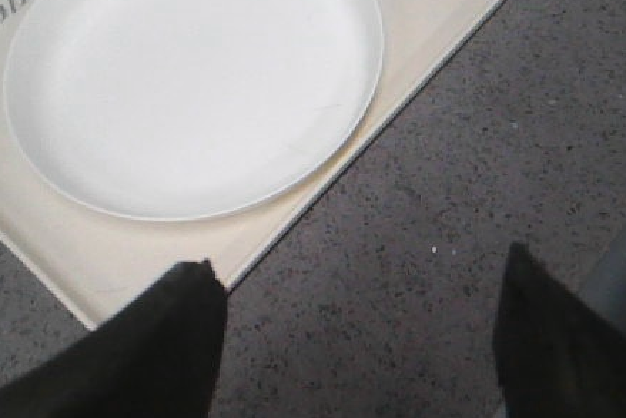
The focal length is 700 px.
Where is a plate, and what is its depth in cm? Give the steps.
Location: (193, 69)
Opposite edges: (5, 81), (382, 50)
Apparent size = sqrt((382 - 5)**2 + (81 - 50)**2) = 378 px
Physical size ~ 18.2 cm
Depth = focal length * physical size / apparent size = 700 * 18.2 / 378 = 33.7 cm
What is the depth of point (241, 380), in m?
0.285
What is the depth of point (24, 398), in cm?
7.4
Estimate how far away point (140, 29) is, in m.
0.370
